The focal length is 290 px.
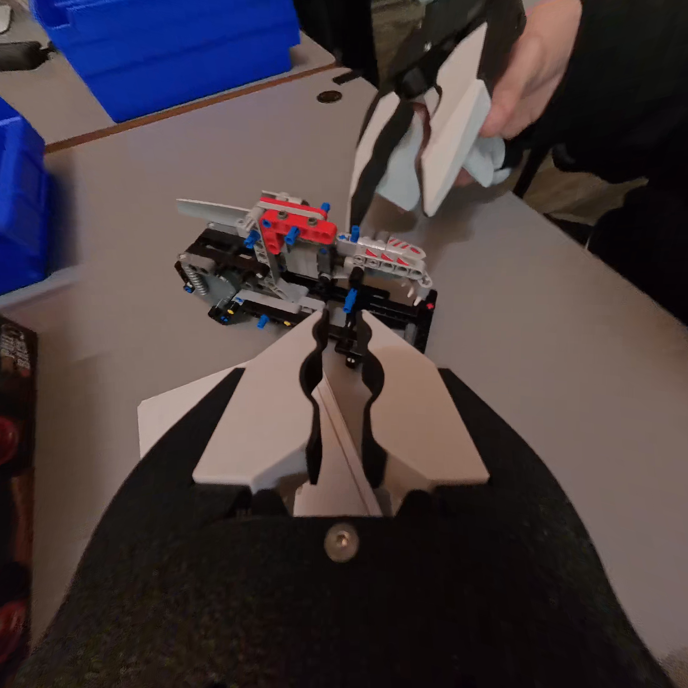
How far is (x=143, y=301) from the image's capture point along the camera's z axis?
24.5cm

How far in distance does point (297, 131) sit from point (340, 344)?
32.0cm

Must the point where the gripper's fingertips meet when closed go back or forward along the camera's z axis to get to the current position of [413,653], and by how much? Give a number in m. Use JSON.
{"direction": "back", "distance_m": 0.114}

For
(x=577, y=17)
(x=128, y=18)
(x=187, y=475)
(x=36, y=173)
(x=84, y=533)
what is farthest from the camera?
(x=128, y=18)

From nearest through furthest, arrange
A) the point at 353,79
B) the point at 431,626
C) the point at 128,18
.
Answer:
the point at 431,626 < the point at 128,18 < the point at 353,79

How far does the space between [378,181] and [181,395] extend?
0.666 ft

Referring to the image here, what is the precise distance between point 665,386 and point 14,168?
1.777ft

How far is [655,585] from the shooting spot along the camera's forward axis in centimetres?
14.0

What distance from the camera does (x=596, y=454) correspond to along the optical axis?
6.65 inches

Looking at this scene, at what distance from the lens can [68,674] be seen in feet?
0.124

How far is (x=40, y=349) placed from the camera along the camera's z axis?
0.228 meters

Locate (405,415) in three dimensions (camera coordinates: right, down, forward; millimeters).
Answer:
(17, 20, 79)

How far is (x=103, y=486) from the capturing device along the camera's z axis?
0.585 feet

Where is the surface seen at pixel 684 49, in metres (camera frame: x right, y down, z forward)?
(0.224, -0.194, 0.190)

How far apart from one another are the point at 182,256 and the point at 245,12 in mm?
414

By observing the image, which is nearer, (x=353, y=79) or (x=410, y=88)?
(x=410, y=88)

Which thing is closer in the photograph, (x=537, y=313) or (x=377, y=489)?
(x=377, y=489)

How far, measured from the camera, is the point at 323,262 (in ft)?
0.550

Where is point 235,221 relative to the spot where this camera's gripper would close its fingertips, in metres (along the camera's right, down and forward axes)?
(-0.066, -0.060, 0.023)

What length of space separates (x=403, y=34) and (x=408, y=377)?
3529 millimetres

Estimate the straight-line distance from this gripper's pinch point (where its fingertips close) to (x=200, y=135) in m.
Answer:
0.375

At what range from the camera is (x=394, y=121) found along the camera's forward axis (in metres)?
0.191

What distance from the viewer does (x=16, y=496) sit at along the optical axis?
0.551 feet

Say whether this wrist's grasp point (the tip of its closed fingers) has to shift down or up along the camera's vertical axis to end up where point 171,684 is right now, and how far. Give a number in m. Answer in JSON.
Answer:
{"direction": "down", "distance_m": 0.057}

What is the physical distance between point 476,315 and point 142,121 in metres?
0.500

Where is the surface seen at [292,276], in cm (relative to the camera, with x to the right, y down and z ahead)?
(-3.4, -4.4, 18.8)

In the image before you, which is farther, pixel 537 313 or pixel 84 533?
pixel 537 313
